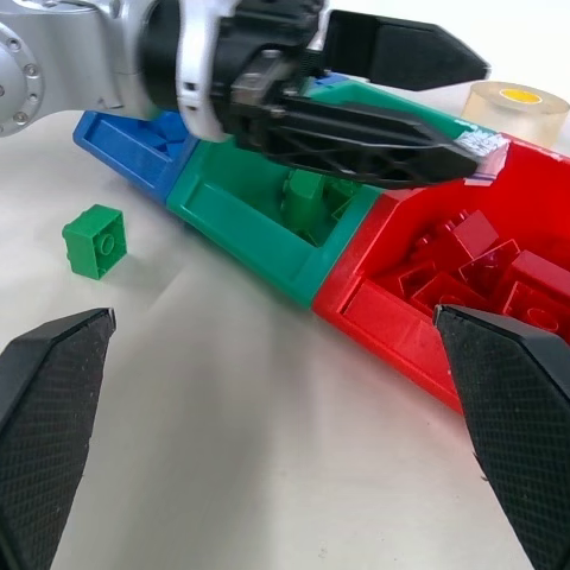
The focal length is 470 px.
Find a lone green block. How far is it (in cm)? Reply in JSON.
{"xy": [93, 241], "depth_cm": 25.9}
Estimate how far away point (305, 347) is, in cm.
25.5
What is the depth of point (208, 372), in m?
0.239
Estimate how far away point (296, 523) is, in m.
0.184
